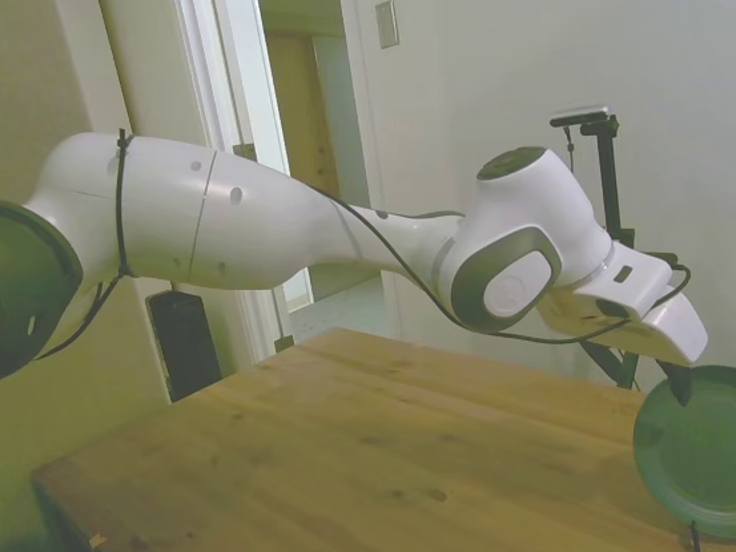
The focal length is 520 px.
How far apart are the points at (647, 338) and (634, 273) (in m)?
0.072
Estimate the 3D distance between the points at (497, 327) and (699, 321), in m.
0.192
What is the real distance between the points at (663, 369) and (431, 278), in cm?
26.7
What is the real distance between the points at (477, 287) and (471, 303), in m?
0.016
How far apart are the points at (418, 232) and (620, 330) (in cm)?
23.3
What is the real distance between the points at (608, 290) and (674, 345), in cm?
7.6
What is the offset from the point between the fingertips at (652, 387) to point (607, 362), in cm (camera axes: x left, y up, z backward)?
4.8, 2.7, -1.7
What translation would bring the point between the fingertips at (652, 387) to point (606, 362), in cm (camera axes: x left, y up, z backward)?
5.0, 2.7, -1.6
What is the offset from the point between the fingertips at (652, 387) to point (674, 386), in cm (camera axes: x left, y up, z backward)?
0.6, 1.6, 6.3
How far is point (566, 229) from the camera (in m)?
0.479
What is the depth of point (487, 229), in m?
0.467
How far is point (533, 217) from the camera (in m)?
0.469
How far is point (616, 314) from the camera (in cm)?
49.2
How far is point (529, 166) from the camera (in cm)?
46.0
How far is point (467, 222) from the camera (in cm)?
48.1
